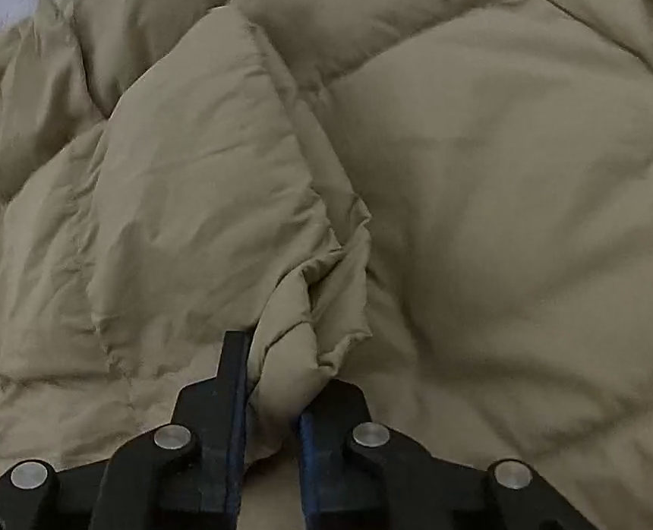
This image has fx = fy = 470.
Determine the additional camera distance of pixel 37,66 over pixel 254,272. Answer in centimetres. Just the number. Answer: 5.4
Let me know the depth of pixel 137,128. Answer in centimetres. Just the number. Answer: 13.1
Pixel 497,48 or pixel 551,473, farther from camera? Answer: pixel 497,48
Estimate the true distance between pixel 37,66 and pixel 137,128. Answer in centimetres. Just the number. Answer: 8.7
